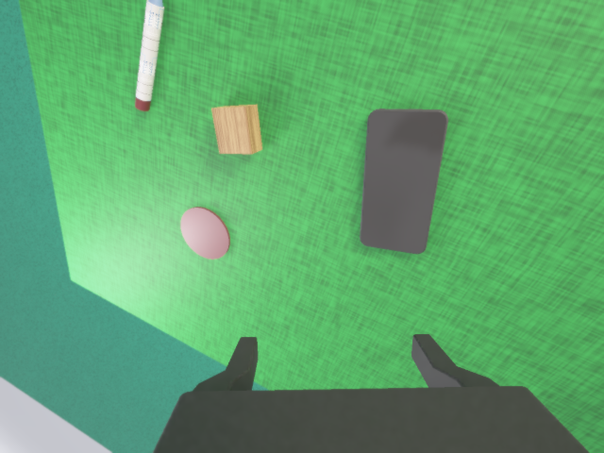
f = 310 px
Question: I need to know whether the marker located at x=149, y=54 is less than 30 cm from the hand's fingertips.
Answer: no

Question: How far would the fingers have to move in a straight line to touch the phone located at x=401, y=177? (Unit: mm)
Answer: Something like 230 mm.

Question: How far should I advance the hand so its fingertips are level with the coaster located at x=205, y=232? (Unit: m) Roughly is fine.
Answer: Approximately 0.33 m.

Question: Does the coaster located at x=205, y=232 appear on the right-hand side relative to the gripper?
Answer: no

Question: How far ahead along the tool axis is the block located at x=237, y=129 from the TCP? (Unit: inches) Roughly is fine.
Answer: Estimated 9 in.

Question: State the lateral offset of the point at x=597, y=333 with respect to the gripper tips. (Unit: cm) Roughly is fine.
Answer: Should be 30 cm right.

